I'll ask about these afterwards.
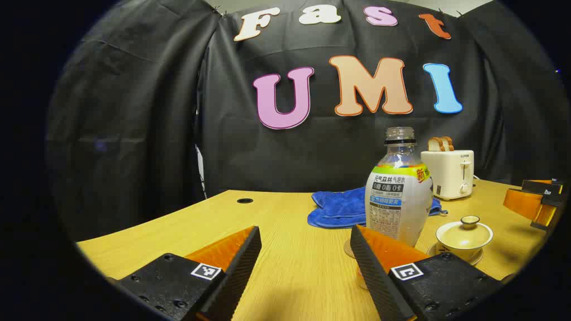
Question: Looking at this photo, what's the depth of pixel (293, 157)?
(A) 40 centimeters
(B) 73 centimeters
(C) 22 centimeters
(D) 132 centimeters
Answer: B

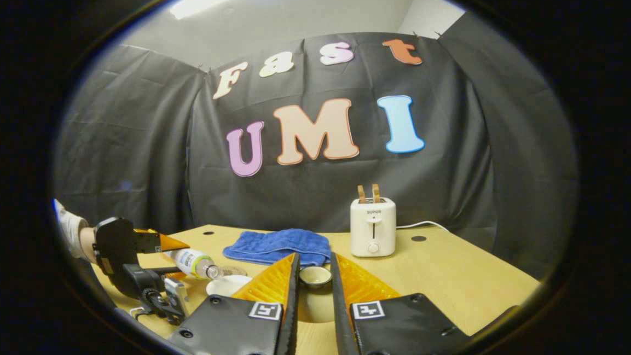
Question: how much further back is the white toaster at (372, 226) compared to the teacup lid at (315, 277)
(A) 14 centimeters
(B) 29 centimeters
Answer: B

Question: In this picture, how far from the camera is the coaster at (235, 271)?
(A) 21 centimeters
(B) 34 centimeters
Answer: B

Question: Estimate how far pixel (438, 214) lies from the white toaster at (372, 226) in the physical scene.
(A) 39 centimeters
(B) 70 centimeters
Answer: A

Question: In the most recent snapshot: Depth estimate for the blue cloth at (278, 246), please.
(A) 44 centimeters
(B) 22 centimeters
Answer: A

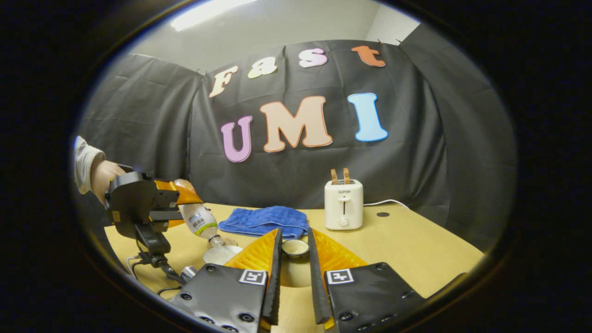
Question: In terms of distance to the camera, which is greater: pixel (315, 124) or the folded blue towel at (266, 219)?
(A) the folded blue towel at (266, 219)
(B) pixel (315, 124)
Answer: B

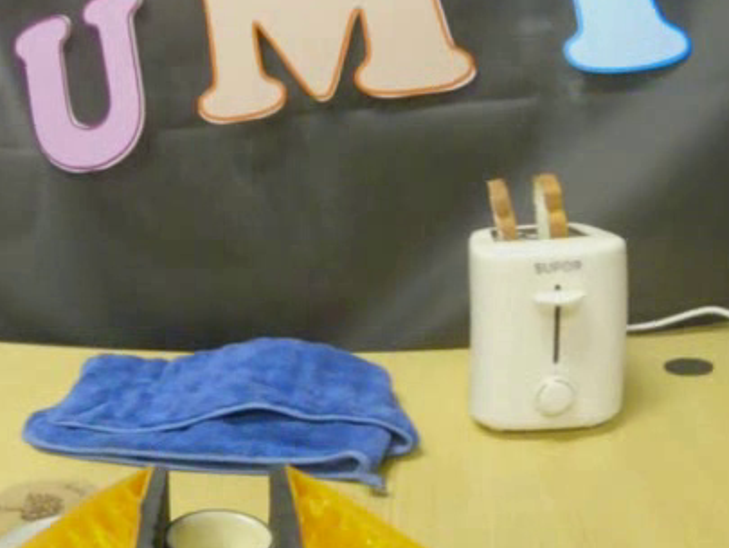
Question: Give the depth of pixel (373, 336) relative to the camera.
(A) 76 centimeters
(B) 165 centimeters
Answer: A

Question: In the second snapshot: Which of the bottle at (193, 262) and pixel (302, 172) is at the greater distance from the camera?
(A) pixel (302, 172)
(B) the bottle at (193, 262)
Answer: A

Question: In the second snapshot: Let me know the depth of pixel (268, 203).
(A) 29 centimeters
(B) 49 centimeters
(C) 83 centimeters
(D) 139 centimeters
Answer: C

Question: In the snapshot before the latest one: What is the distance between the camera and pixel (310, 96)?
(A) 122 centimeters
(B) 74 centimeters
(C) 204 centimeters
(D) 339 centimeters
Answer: B

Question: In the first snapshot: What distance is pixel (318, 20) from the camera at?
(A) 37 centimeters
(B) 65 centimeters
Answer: B

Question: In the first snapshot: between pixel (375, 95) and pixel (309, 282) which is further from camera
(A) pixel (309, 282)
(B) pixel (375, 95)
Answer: B

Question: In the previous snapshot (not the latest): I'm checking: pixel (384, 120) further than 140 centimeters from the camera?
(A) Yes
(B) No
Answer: B

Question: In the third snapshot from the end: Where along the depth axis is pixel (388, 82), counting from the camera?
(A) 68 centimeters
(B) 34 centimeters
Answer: A

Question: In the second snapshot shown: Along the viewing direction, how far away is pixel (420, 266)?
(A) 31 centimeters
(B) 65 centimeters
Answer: A

